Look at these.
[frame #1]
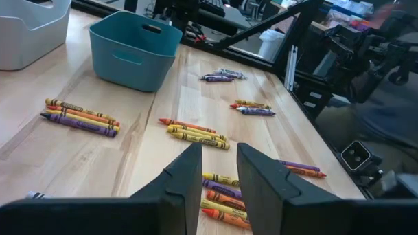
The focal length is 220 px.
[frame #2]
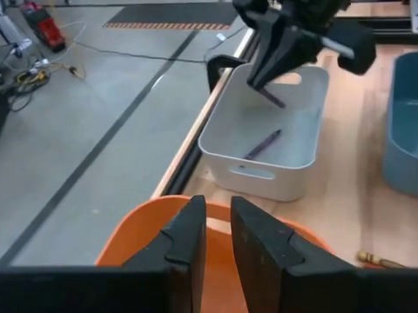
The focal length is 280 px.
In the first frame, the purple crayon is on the left.
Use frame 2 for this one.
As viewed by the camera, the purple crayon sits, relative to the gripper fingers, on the right.
